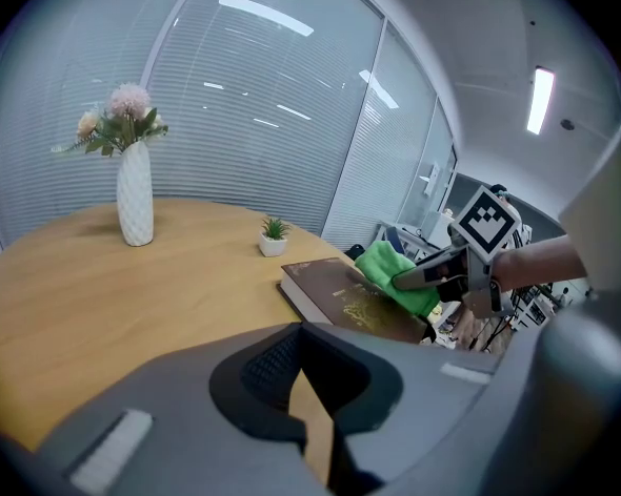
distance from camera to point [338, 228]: 121.6 cm
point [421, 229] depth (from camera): 139.8 cm
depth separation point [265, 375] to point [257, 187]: 67.1 cm
